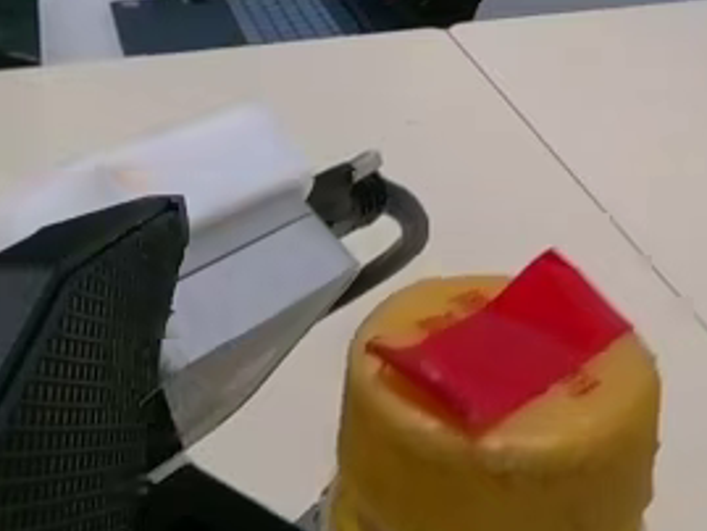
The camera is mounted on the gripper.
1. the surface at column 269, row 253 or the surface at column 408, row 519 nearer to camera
The surface at column 408, row 519
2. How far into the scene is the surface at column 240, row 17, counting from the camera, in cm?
106.4 cm
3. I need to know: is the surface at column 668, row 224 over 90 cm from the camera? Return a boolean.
False
